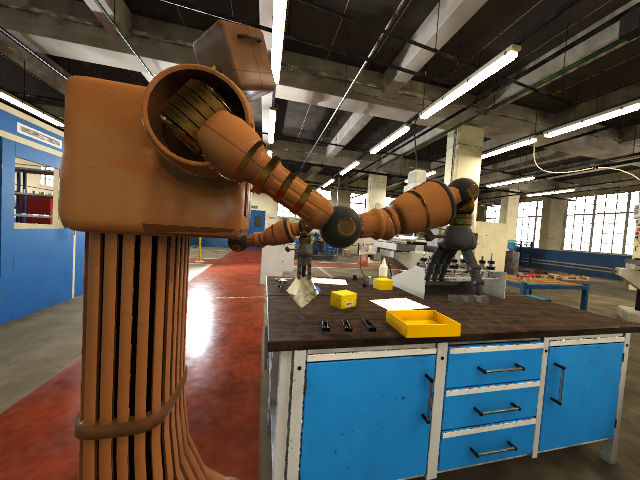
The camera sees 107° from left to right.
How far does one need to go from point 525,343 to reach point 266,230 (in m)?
1.373

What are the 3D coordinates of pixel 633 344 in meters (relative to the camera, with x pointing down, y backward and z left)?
(1.406, -3.187, -4.217)

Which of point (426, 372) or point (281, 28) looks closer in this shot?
point (426, 372)

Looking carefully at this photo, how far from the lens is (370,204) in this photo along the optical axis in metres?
10.050

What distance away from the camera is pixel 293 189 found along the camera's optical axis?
48.8 centimetres

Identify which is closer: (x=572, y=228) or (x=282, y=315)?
(x=282, y=315)

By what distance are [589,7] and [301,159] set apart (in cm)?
739.6

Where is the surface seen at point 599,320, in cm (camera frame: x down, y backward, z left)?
(47.2, -139.0, -163.9)

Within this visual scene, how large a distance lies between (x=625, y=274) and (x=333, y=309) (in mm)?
6173

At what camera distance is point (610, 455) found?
54.37 inches

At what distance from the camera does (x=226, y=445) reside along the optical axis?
1.343 meters

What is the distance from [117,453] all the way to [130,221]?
557mm

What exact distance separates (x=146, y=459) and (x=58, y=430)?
141.5cm

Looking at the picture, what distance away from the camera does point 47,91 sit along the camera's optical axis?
653.3 centimetres

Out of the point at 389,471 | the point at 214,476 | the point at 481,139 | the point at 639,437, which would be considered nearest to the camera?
the point at 214,476

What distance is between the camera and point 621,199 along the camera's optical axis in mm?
10164

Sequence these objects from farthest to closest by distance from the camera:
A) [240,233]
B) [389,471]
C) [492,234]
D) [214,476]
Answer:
[492,234], [389,471], [214,476], [240,233]

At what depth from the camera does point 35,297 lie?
294.0 cm

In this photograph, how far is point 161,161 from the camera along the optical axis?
53.3 centimetres

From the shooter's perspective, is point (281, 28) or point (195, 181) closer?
point (195, 181)

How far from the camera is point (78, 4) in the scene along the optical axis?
3.709 meters

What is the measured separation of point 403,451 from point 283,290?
985 millimetres

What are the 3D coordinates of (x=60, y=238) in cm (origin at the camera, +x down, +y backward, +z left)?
(-2.1, -325.3, 356.3)
